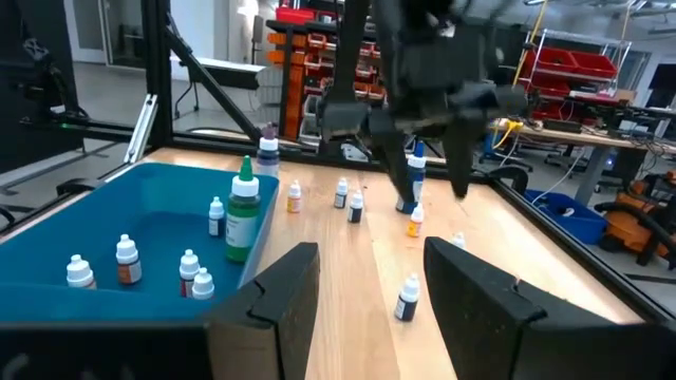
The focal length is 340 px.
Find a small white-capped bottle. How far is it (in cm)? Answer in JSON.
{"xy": [128, 253], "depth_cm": 31.2}
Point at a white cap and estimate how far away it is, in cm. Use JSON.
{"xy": [80, 274], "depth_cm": 27.1}
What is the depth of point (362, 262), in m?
0.415
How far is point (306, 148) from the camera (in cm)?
76.3
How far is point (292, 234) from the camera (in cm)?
45.2
